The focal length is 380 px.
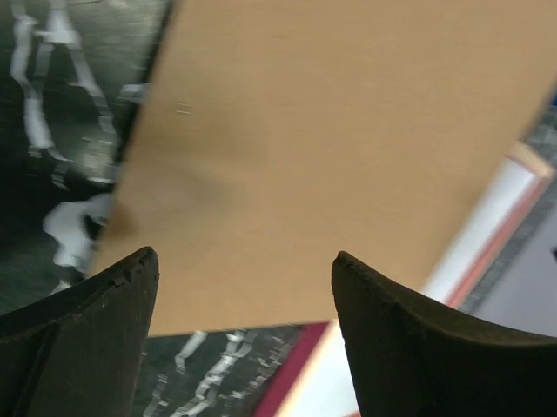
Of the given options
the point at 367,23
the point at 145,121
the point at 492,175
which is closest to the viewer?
the point at 145,121

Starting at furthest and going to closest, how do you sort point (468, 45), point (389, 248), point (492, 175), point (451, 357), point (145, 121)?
point (492, 175), point (389, 248), point (468, 45), point (145, 121), point (451, 357)

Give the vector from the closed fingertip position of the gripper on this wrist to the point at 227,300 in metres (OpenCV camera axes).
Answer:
(-0.016, 0.033, 0.065)

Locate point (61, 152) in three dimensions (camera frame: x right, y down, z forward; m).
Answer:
(-0.075, -0.019, 0.124)

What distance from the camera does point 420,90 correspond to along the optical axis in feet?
0.72

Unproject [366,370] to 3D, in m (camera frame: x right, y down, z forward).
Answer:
(0.025, 0.046, 0.109)

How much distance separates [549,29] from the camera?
26.8cm

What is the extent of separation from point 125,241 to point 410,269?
0.810 feet

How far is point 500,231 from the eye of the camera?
527 mm

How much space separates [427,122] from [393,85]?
4.7 cm

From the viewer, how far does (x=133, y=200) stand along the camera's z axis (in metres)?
0.15

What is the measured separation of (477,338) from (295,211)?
5.73 inches

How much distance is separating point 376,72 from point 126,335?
16.4cm

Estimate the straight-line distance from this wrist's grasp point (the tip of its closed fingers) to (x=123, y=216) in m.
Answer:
0.05

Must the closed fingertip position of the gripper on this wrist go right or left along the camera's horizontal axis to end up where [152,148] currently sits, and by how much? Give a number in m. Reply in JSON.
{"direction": "left", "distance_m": 0.035}

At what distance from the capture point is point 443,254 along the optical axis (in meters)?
0.35

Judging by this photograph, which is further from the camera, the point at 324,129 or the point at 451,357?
the point at 324,129

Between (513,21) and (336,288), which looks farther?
(513,21)

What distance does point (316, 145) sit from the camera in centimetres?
19.3

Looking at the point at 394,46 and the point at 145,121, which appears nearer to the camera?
the point at 145,121

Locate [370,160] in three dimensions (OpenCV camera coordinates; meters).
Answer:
(0.053, -0.028, 0.223)

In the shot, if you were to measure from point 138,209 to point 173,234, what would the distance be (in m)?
0.02

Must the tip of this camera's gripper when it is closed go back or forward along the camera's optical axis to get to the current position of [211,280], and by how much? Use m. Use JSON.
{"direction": "forward", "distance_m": 0.050}

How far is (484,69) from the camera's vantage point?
0.805 ft

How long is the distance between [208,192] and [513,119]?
0.25m

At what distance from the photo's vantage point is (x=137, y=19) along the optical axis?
4.68 inches

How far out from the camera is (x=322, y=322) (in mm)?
312
